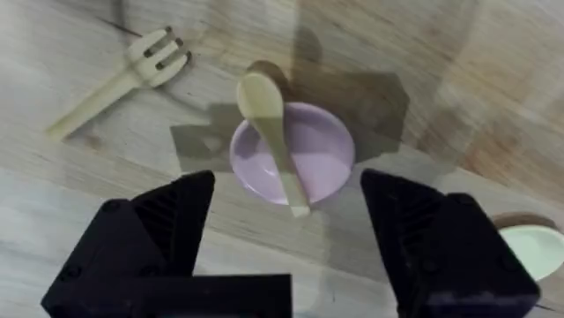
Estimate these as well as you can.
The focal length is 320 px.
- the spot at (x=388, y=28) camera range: 16.5 cm
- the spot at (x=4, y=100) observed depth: 19.8 cm
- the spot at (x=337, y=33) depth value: 16.8 cm
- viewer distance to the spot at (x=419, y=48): 17.1 cm
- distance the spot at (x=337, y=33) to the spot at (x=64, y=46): 14.9 cm
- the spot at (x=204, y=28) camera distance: 16.8 cm
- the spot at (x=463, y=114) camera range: 19.3 cm
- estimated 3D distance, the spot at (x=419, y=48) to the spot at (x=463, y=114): 5.3 cm
